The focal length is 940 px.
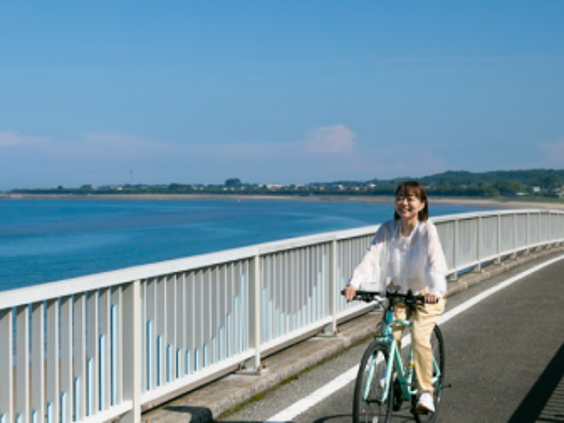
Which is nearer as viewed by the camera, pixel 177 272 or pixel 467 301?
pixel 177 272

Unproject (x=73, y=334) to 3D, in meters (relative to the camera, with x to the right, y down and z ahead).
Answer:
(-1.34, 0.79, 6.11)

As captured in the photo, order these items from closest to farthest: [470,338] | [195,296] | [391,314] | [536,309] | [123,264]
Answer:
[391,314] → [195,296] → [470,338] → [536,309] → [123,264]

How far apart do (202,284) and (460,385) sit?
2608mm

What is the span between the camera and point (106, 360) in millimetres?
6414

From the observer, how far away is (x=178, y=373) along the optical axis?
7.47 metres

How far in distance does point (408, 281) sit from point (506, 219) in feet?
49.9

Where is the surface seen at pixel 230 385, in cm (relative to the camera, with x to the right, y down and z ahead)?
(-43, 147, 804)

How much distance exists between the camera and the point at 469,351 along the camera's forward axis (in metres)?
10.2

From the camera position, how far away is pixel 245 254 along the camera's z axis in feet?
27.8

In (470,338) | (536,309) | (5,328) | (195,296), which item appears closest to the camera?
(5,328)

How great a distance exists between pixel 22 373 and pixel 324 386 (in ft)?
11.7

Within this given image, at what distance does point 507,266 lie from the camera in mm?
19824

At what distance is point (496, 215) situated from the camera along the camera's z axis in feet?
64.9

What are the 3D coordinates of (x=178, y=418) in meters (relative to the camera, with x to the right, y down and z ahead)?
(-0.74, 1.50, 6.89)

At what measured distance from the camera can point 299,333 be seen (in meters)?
9.75

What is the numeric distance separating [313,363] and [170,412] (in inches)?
101

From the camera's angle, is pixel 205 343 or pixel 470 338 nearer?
pixel 205 343

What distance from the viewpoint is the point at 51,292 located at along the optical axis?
18.9 feet

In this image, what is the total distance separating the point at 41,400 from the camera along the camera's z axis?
18.8ft

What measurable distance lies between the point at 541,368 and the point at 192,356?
12.1ft

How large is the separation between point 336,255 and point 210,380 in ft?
9.33

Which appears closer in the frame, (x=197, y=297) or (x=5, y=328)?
(x=5, y=328)
